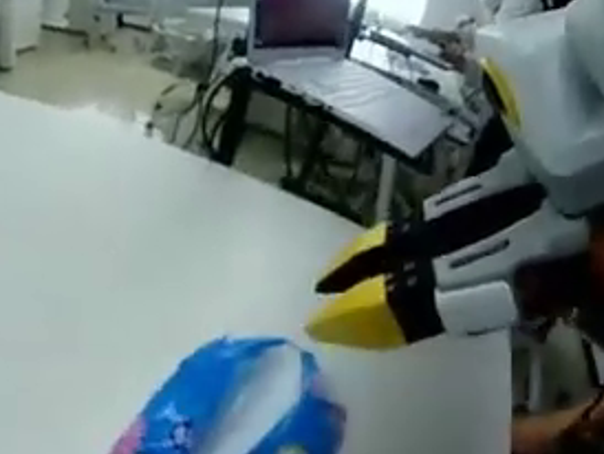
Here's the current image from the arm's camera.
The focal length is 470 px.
- Distance of the point at (508, 195) from camera < 10 cm?
= no
- How far does the camera sit from the point at (516, 45) in cm? Leave out the unit.
= 14.8
- Please estimate how far the point at (516, 45) lies from the point at (384, 164). [cm] Leave out the unit.
= 174.5
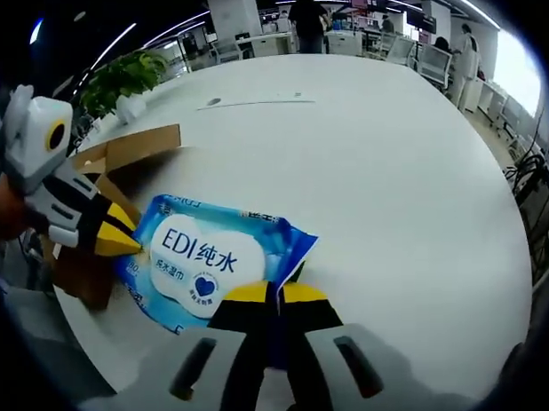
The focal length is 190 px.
- Distance of the point at (329, 346) from camera < 3 cm?
= no
- How far does the camera sit from the point at (273, 49) in cm? Leave out the unit.
= 214.5
- Please estimate how far the point at (165, 114) lies from the point at (237, 270). [cm] Leave out the unit.
= 55.1
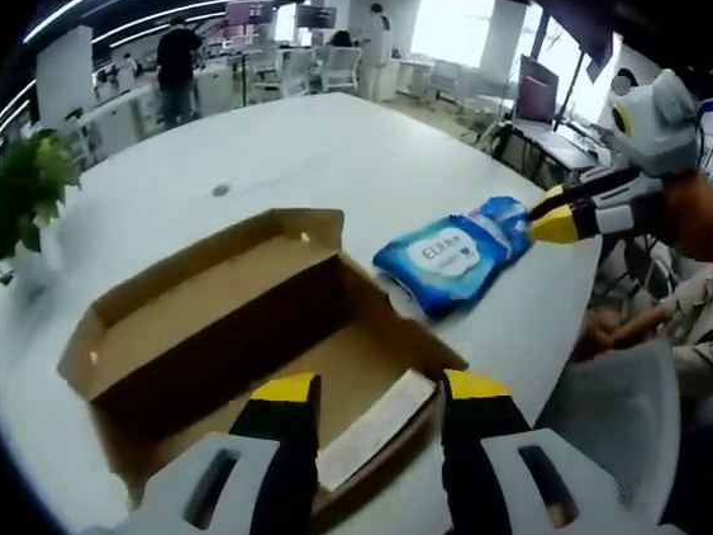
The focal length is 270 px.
- Distance of the point at (412, 252) from camera < 65 cm?
= yes
- How far does the camera sit from the point at (442, 84) in cm? Leave out the unit.
= 354.9
- Please estimate how far the point at (246, 283) lies from the point at (508, 45). [cm] Leave out the unit.
= 502.0
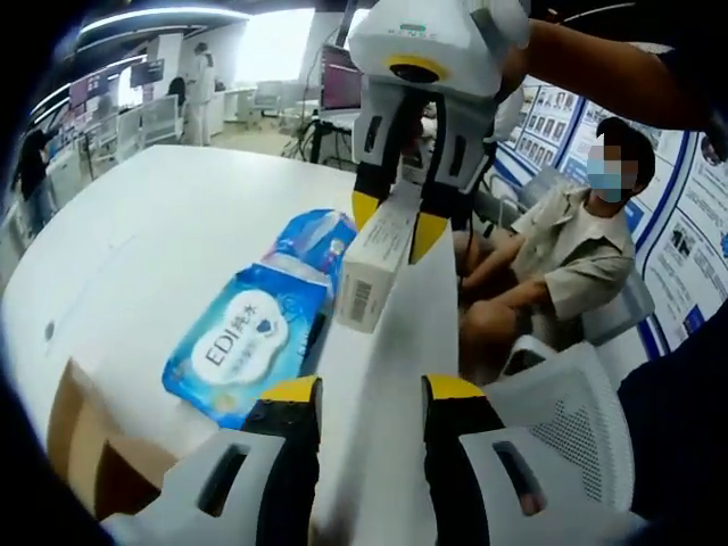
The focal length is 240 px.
- Distance of the point at (229, 142) from camera < 400 cm?
= yes
- How far does the camera sit from the point at (345, 406) in cm? Leave out the unit.
= 20.3
- Please estimate how far the point at (345, 406) lies from the point at (369, 228). [cm] Leave out the unit.
= 17.0
